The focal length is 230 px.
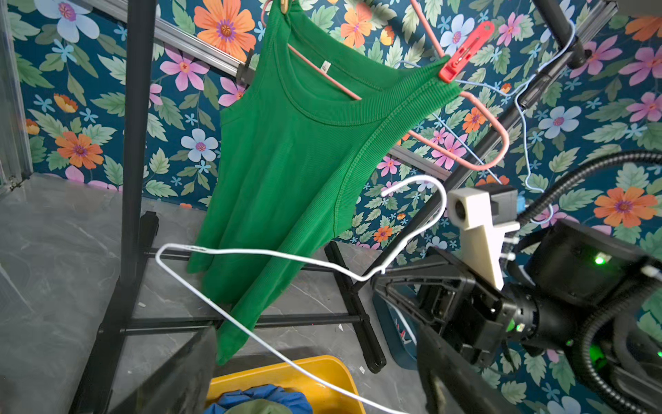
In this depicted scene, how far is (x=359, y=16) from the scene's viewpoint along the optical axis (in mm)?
512

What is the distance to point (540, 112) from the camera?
69.4cm

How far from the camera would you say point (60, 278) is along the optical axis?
41.2 centimetres

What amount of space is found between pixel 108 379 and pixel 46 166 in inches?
20.27

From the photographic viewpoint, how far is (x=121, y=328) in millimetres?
378

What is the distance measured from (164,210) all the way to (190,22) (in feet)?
1.408

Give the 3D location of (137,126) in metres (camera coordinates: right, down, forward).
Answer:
(-0.216, -0.091, 0.273)

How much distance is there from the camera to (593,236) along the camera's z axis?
7.76 inches

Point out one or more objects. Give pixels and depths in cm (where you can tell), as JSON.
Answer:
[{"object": "pink hanger", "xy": [507, 140]}, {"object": "yellowish clothespin", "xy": [284, 5]}, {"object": "red clothespin", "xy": [462, 53], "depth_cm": 19.9}]

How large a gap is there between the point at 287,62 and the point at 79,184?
24.17 inches

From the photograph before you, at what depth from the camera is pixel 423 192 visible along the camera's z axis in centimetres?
89.9

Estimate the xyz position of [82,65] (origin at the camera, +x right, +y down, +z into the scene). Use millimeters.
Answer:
(-471, -266, 456)

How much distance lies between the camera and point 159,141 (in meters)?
0.577

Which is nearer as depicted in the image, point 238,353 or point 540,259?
point 540,259

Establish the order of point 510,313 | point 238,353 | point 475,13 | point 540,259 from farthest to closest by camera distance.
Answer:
point 475,13
point 238,353
point 540,259
point 510,313

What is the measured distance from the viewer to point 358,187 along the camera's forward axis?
286 millimetres

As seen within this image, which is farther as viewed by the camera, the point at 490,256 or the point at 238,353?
the point at 238,353

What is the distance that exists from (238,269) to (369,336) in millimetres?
395
